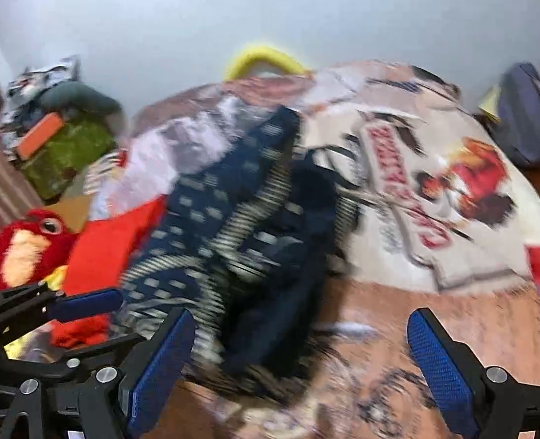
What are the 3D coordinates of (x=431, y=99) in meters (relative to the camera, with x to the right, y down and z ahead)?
(0.300, -0.232, 0.481)

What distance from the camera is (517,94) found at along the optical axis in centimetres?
87.0

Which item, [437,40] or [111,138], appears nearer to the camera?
[437,40]

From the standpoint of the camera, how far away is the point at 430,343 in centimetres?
8.2

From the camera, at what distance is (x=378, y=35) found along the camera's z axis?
1.041 metres

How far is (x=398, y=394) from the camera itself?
0.205 meters

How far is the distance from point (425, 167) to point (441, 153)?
4.1 centimetres

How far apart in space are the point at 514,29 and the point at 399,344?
1.462m

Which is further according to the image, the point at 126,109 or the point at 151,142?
the point at 126,109

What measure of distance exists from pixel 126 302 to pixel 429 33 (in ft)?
4.515

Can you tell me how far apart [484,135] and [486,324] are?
1.217ft

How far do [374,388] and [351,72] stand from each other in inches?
23.19

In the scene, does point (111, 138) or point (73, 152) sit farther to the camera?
point (111, 138)

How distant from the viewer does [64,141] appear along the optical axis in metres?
1.262

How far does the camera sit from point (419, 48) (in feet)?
3.379

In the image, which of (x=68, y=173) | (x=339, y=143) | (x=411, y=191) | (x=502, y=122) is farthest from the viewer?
(x=68, y=173)

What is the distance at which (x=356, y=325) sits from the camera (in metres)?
0.258

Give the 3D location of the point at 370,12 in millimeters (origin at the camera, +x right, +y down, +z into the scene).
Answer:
(384, -856, 978)

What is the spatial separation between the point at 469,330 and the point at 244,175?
0.243m

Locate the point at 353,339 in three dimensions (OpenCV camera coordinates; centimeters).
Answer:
(7.4, 10.8, 25.1)

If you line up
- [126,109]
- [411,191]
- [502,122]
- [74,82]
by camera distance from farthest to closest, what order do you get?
1. [126,109]
2. [74,82]
3. [502,122]
4. [411,191]

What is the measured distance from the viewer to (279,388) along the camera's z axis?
0.228 metres

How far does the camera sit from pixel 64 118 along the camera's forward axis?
1234 millimetres
